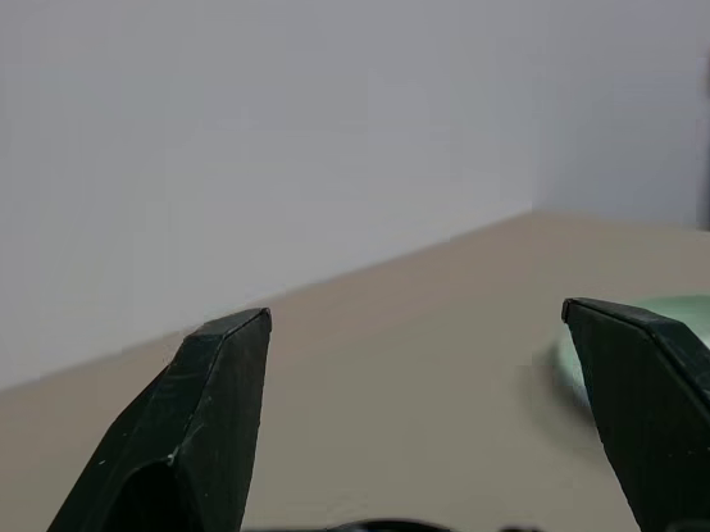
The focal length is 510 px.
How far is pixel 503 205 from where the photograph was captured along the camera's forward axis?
3.019ft

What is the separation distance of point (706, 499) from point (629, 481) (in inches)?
0.76

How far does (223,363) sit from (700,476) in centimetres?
6.5

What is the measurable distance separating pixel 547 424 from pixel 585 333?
28.7 centimetres

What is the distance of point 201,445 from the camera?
0.064m

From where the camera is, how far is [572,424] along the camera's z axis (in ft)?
1.139

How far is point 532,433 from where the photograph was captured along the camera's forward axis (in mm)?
345

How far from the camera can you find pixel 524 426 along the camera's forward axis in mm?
354

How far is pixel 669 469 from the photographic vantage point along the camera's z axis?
6.9 cm

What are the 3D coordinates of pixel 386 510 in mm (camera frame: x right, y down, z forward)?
(19, 144, 299)

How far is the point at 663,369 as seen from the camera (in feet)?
0.231

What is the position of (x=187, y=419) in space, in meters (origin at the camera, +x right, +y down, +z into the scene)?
(-0.020, 0.019, 0.063)

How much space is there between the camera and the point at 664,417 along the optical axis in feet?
0.230

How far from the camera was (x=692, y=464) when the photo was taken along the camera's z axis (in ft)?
0.211

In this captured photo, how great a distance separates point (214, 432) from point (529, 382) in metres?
0.377

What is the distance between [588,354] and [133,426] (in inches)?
3.11

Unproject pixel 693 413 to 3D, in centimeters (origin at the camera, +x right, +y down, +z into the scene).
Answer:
(4.3, 1.9, 6.4)
